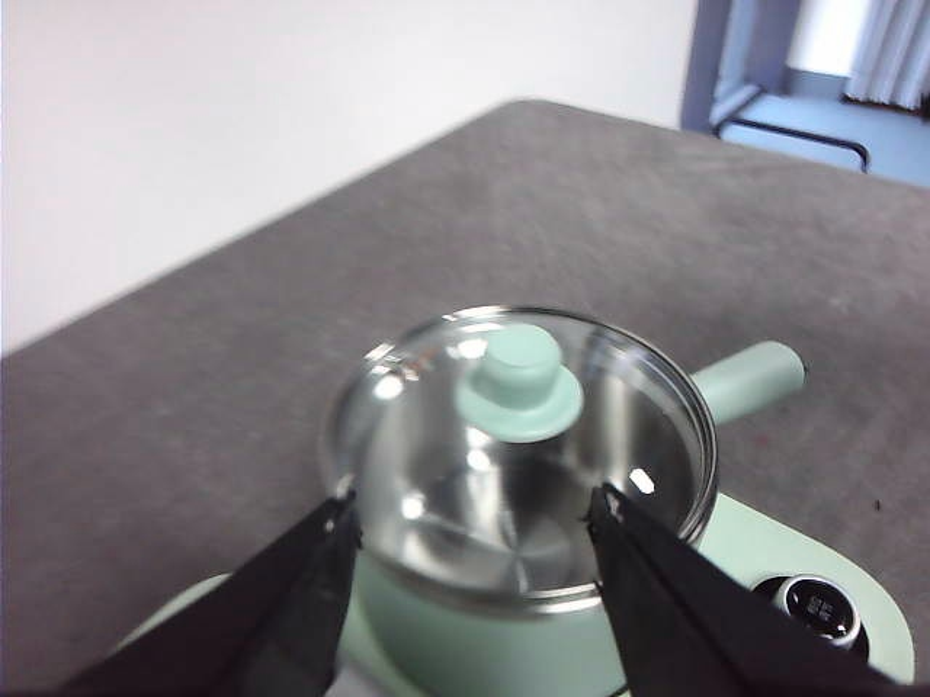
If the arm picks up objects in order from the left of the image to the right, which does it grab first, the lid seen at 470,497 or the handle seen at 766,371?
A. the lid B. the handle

A.

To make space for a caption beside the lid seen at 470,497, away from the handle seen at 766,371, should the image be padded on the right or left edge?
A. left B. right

A.

